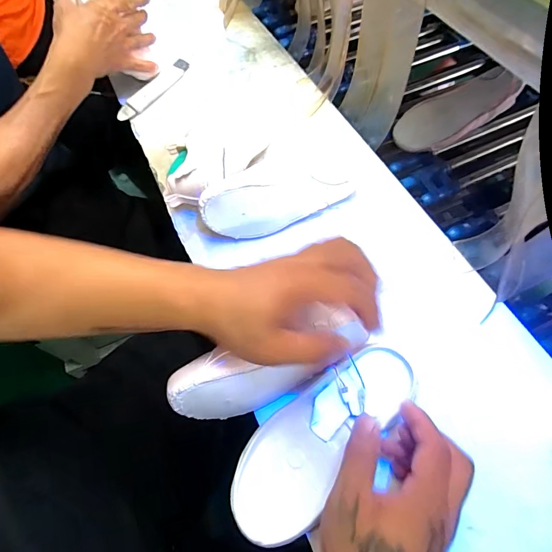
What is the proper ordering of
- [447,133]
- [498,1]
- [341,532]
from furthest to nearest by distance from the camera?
[447,133]
[498,1]
[341,532]

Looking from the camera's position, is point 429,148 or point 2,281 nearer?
point 2,281

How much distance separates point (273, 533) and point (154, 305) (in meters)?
0.202

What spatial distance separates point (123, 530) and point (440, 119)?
680 mm

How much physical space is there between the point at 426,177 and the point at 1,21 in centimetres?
112.7

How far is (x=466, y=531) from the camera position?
0.319m

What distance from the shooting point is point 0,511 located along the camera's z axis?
10.25 inches

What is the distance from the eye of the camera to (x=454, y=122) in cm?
57.3

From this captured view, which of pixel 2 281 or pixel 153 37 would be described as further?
pixel 153 37

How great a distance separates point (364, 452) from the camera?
0.284m

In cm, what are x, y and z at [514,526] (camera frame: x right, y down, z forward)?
(20.0, 21.0, 31.9)

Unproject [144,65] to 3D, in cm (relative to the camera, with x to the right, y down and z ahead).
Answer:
(-20.9, -33.4, 60.3)

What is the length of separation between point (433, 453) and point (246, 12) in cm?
81.0

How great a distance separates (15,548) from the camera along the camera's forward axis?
25.8cm

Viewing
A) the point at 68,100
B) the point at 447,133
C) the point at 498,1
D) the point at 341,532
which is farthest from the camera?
the point at 447,133

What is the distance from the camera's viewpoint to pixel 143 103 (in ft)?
1.991

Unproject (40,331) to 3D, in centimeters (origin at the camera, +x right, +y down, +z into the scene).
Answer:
(-19.2, 4.5, 30.9)

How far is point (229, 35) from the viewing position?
27.91 inches

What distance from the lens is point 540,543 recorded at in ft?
1.023

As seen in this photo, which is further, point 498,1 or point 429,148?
point 429,148

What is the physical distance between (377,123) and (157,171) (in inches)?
12.73

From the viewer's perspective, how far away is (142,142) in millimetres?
578

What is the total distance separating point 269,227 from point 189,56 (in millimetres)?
417
